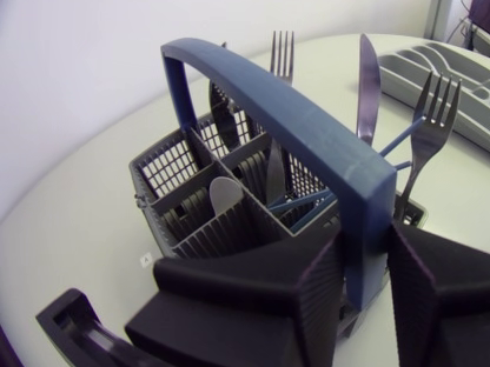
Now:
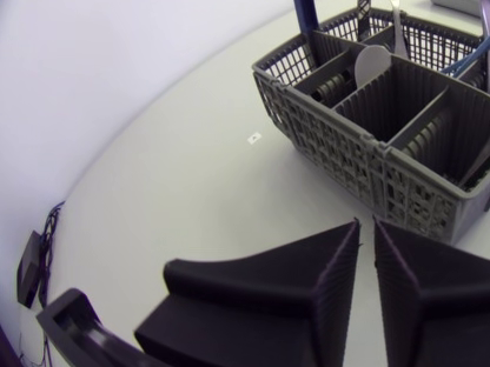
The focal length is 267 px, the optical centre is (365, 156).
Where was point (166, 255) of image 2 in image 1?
hidden
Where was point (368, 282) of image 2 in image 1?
out of view
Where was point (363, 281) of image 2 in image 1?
out of view
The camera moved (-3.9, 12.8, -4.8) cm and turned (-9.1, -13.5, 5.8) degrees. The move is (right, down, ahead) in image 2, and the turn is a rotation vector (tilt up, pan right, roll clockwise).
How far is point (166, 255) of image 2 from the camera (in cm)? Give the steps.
In image 1: hidden, so can't triangulate
Depth by eye ~ 24.1 cm
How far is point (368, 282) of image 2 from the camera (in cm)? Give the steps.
In image 1: out of view, so can't triangulate
Depth by eye ~ 20.8 cm
